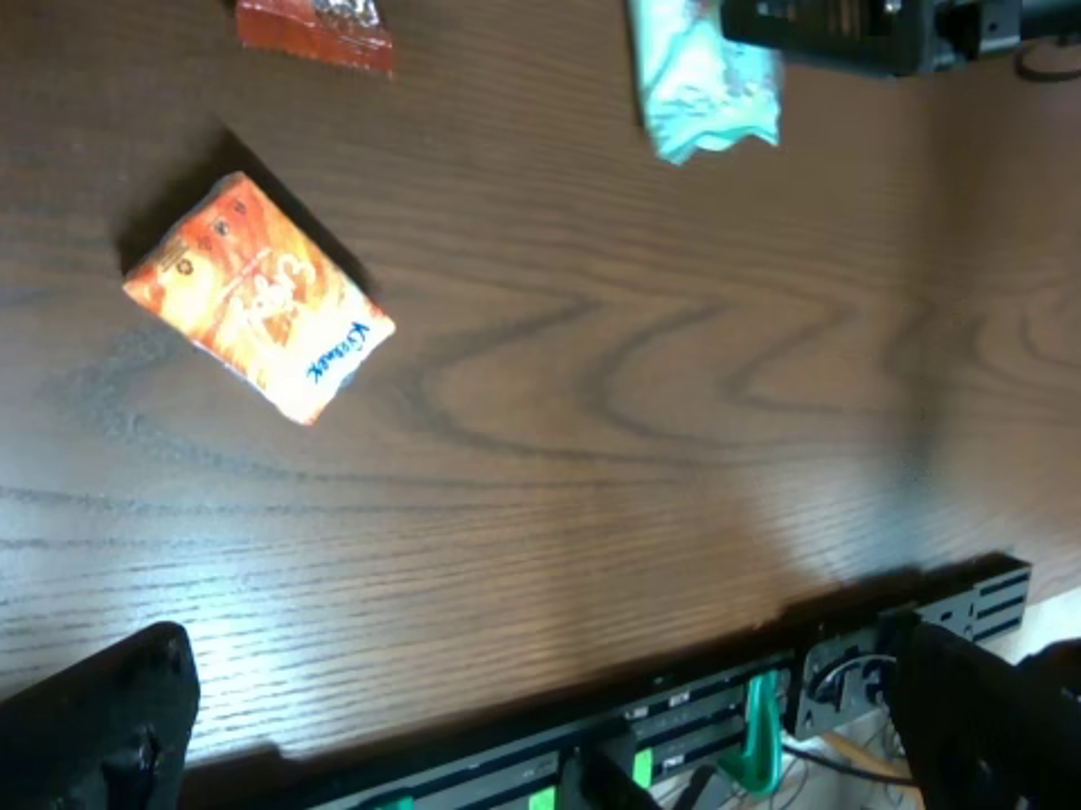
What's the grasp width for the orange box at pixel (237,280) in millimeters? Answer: 48 mm
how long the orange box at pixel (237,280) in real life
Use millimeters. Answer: 73 mm
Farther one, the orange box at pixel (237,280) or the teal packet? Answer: The teal packet
